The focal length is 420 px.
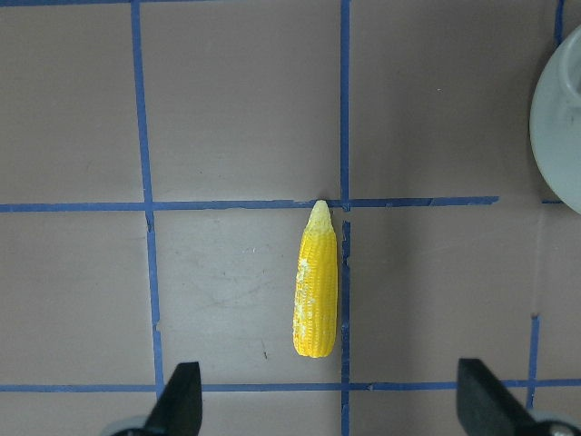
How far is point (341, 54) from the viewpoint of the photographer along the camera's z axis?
1.573 ft

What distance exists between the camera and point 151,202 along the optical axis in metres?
0.507

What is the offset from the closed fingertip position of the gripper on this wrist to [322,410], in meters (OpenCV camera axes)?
(0.025, 0.194, 0.388)

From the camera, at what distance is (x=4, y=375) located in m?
0.544

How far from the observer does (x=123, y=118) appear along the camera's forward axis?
492 millimetres

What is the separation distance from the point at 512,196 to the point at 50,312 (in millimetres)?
589

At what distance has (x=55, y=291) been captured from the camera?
52.5 centimetres

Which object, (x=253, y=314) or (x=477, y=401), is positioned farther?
(x=253, y=314)

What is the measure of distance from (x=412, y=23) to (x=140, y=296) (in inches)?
18.08

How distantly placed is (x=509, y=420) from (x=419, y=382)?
0.472m

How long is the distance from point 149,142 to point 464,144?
372 mm

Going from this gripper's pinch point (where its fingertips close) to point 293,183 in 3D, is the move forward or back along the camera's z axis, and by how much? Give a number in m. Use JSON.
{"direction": "forward", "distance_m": 0.343}

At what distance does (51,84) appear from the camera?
0.486m

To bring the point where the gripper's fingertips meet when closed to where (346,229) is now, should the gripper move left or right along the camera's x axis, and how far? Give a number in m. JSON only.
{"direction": "right", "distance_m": 0.051}

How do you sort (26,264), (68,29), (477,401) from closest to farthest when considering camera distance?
1. (477,401)
2. (68,29)
3. (26,264)

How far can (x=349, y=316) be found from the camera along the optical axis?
529mm

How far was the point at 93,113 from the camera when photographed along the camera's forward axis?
49.1cm

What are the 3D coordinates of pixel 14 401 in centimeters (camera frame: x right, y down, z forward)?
(-37.0, 24.4, 54.9)

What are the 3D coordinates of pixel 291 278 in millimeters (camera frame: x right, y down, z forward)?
(-3, 76, 522)

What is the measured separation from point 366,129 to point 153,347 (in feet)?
1.246

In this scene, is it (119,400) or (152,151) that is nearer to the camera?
(152,151)

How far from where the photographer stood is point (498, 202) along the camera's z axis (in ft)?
1.655

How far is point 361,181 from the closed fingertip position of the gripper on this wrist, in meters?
0.363

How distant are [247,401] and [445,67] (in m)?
0.478

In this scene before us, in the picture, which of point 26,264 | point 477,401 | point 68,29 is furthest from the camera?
point 26,264

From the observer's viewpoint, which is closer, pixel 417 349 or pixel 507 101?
pixel 507 101

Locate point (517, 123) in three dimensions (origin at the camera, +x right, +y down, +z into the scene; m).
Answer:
(0.261, -0.110, 0.490)
